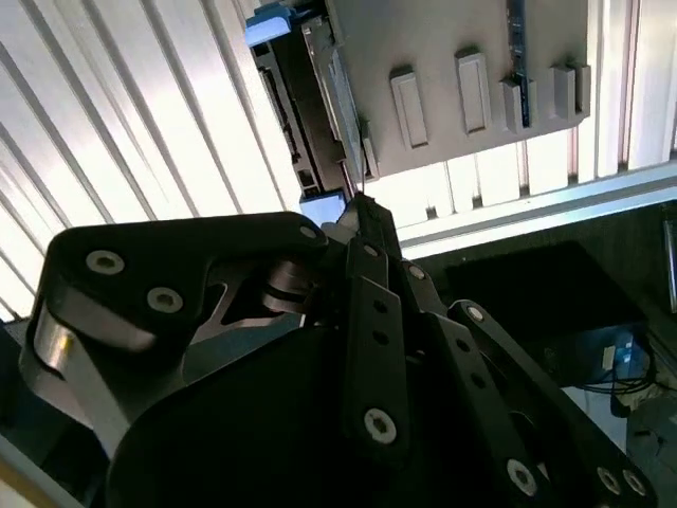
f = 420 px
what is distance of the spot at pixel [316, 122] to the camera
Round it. Approximately 17 cm.
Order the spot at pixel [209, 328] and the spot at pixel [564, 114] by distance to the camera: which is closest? The spot at pixel [209, 328].
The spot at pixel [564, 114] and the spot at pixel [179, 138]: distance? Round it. Approximately 29 cm.
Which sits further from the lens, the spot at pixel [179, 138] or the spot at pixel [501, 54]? The spot at pixel [179, 138].
